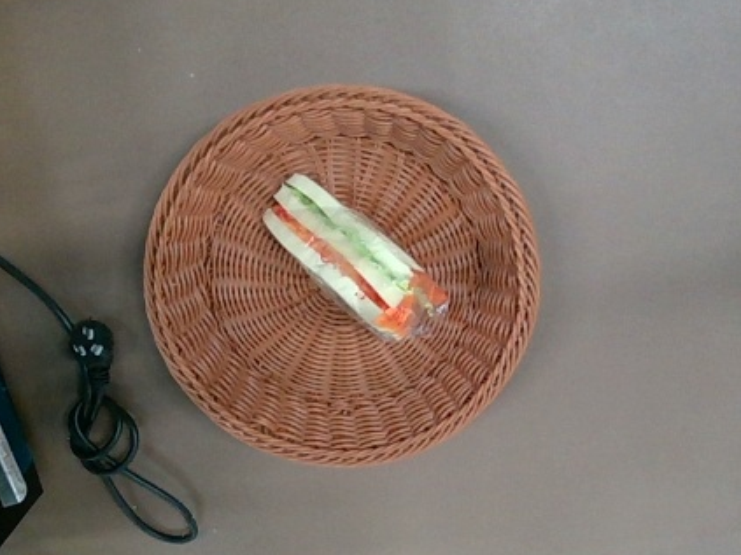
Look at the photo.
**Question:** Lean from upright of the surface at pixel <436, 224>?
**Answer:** 84°

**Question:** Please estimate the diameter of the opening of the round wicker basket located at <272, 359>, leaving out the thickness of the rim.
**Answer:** 27.4 centimeters

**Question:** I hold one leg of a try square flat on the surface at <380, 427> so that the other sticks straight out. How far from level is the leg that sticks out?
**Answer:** 38°

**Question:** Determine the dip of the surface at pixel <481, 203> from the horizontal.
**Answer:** 61°

